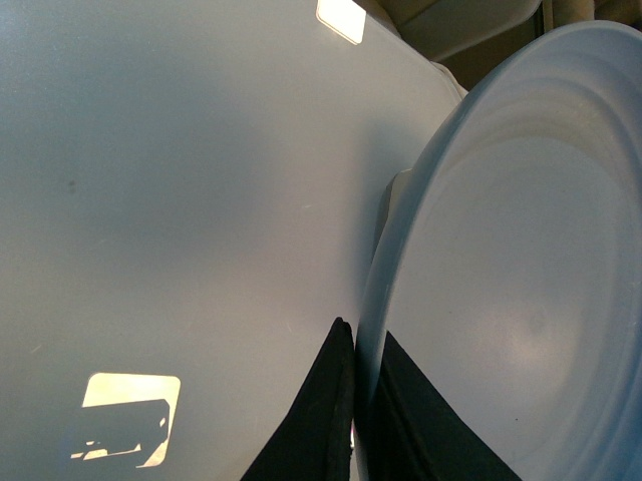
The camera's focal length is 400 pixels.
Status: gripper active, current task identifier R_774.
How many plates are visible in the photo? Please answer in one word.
One
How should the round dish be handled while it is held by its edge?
Keep a firm but gentle grip on the rim and move it slowly so that it does not slip.
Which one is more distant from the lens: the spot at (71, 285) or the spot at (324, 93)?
The spot at (324, 93)
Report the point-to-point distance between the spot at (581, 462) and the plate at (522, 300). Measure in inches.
About 3.6 in
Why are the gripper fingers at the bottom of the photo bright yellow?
They are black, not yellow.
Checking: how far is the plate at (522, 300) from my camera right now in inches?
About 5.7 in
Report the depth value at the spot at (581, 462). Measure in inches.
About 6.9 in
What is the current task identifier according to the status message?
The current task identifier is R_774.
